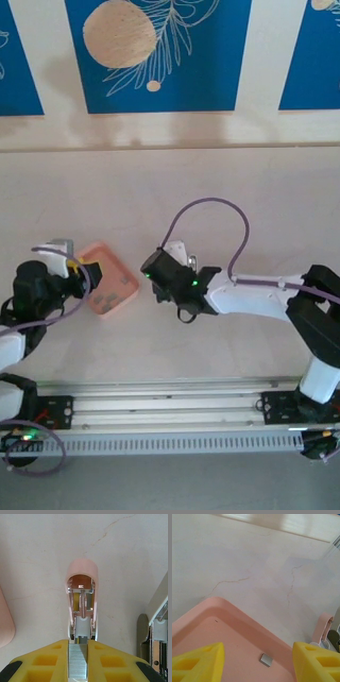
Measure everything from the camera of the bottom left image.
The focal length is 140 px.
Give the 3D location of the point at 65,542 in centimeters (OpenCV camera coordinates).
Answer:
(-2.3, -6.9, 16.8)

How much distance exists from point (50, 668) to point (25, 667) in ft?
0.04

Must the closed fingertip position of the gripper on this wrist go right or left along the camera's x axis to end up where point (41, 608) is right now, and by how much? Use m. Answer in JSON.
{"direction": "left", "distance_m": 0.044}

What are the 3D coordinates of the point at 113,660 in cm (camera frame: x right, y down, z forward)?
(1.5, 3.2, 7.2)

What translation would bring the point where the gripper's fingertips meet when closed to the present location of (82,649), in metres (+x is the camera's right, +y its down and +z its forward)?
(0.002, 0.006, 0.013)

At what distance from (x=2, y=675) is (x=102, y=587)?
4.80 inches

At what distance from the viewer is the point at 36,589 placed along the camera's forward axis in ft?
0.52

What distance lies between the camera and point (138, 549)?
0.527ft

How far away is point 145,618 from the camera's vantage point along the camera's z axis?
123mm

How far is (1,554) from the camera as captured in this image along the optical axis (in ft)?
0.56

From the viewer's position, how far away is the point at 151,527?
166 mm

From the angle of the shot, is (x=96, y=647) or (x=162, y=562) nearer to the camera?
(x=96, y=647)

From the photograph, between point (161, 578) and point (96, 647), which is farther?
point (161, 578)

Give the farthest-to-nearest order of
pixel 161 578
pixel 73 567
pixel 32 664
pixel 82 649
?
1. pixel 161 578
2. pixel 82 649
3. pixel 73 567
4. pixel 32 664

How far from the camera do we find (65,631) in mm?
146

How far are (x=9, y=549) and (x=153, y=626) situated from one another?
18.4cm

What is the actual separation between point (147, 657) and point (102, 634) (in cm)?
4.5

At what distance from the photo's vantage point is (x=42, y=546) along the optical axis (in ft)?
0.55

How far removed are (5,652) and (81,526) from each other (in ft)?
0.56

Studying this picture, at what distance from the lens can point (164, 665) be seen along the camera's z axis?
12.2 cm

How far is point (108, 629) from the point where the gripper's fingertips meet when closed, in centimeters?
5.8

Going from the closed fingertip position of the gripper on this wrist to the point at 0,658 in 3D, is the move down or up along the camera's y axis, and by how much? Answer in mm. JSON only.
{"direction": "down", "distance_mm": 32}

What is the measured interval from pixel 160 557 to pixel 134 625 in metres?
0.08

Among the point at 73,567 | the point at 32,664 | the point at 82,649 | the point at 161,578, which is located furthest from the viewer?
the point at 161,578

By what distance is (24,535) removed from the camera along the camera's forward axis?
17.3cm

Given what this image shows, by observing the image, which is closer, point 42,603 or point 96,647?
point 96,647

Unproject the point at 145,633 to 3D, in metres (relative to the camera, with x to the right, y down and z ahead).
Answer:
(0.053, 0.031, 0.122)
